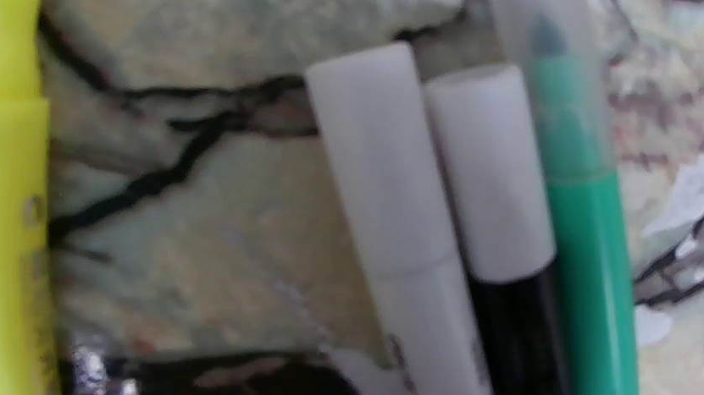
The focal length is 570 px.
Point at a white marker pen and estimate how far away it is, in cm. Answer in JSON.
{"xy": [368, 95], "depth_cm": 7.3}
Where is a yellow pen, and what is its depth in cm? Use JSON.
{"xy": [2, 122], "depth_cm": 6.0}
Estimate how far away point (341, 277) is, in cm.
9.1
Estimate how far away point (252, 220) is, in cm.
8.4
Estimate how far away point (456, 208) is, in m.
0.082
